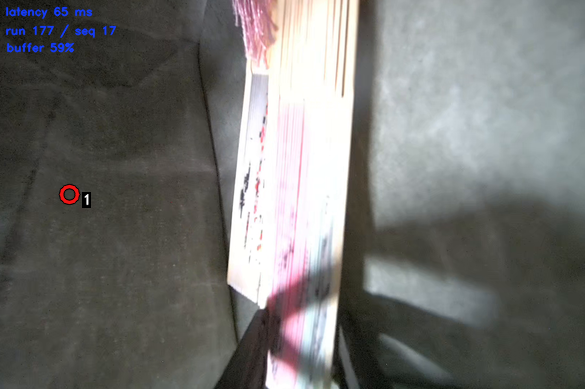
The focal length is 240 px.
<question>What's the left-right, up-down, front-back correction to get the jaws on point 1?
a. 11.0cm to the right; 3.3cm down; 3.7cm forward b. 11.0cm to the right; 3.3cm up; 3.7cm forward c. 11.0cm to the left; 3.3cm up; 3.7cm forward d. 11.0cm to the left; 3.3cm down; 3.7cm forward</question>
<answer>c</answer>
